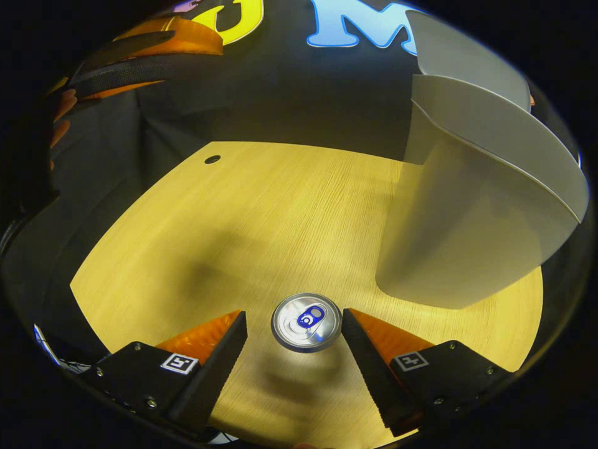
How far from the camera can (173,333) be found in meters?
0.21

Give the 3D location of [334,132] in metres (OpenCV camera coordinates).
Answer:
(0.089, -0.254, 0.432)

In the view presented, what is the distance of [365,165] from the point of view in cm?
42.5

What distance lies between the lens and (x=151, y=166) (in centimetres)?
55.6

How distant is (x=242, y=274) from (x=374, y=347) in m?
0.23

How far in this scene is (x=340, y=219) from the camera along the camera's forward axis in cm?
32.9

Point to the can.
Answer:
(306, 322)

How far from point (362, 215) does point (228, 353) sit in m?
0.30

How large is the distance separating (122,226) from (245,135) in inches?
17.64

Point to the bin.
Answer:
(478, 206)

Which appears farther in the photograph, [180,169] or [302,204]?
[180,169]

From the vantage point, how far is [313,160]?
1.464ft

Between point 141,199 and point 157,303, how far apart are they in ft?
1.14

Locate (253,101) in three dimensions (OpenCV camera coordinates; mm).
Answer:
(-114, -362, 410)

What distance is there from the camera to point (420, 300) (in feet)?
0.70

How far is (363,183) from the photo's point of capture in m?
0.39

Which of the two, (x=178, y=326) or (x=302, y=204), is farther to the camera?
(x=302, y=204)

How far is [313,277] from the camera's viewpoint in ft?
0.87

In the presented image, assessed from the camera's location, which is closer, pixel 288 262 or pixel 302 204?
pixel 288 262

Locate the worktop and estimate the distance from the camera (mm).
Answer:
[266,218], 339 mm
